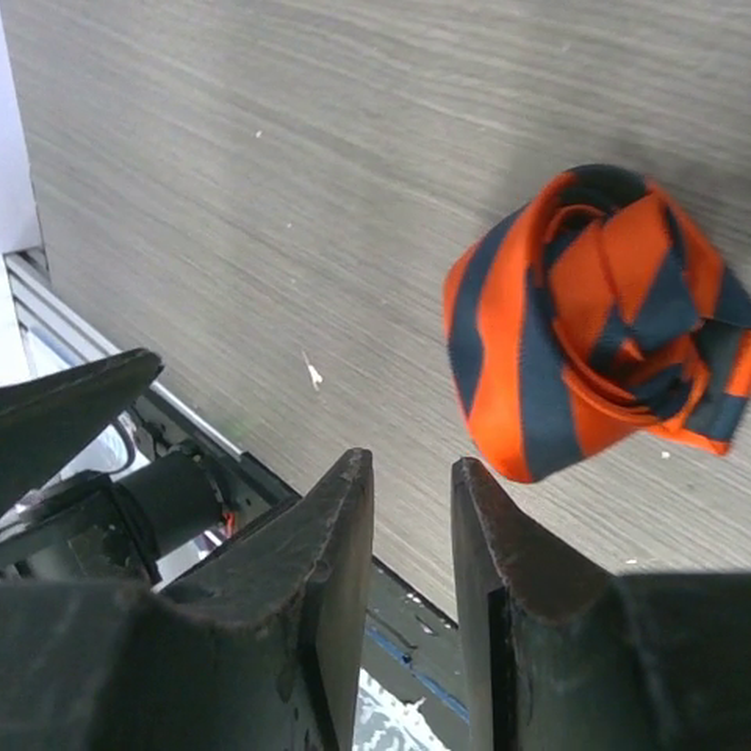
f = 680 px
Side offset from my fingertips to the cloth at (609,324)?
0.053 m right
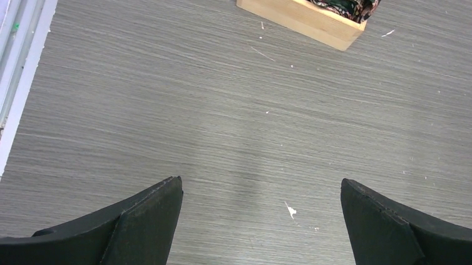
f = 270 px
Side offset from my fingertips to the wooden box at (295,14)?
0.039 m right
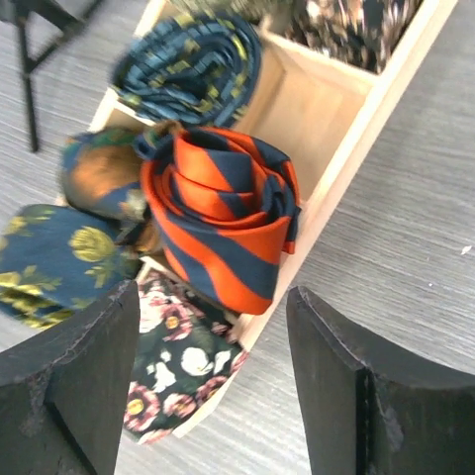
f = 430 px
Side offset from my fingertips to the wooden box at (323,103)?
0.068 m right
